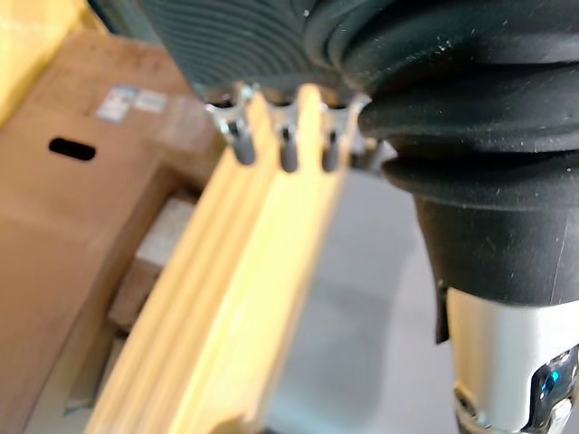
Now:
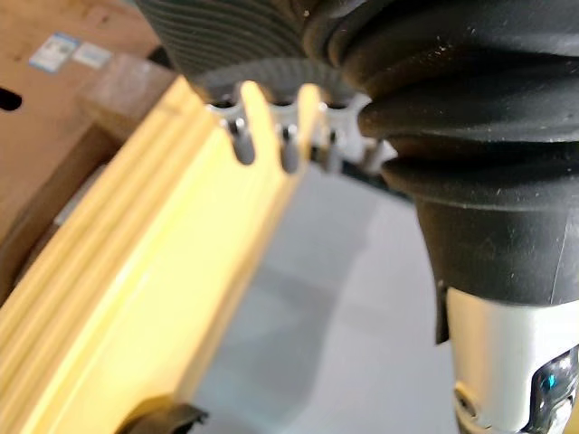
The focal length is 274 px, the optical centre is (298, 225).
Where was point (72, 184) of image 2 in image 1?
[147, 220]
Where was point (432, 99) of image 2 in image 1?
on the gripper
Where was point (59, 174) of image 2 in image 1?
[136, 212]
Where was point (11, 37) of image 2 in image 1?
[77, 94]
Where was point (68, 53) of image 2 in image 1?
[129, 102]
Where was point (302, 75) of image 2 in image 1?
on the gripper
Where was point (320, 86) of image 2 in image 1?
on the gripper
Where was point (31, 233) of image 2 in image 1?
[118, 268]
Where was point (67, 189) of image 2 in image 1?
[143, 224]
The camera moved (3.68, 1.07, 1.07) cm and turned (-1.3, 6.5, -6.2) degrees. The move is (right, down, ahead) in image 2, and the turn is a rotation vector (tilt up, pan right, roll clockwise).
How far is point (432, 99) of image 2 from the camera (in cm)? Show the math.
Same point in image 1: it moves with the camera, so can't triangulate
Estimated depth ≈ 5.0 cm
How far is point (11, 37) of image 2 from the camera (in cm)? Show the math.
Same point in image 1: (77, 94)
Lens distortion: too large to triangulate
Estimated depth ≈ 37.6 cm
